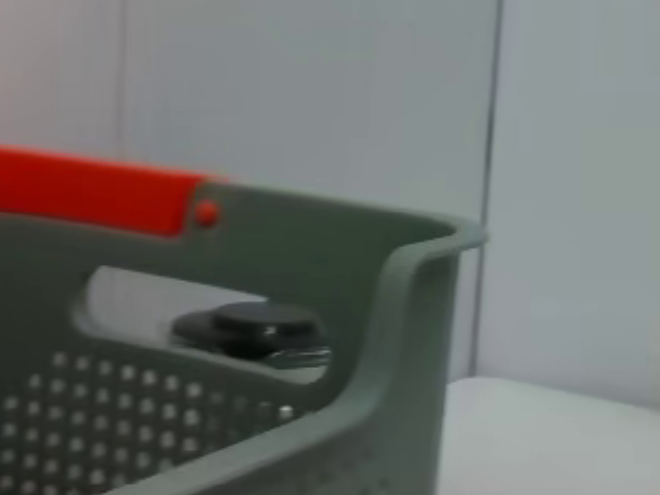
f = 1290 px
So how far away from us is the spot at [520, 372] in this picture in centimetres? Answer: 93.2
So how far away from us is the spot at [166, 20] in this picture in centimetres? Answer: 61.4
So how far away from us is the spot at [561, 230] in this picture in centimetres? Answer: 90.1
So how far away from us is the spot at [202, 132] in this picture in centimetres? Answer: 64.9
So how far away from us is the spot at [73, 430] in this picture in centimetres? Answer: 48.9
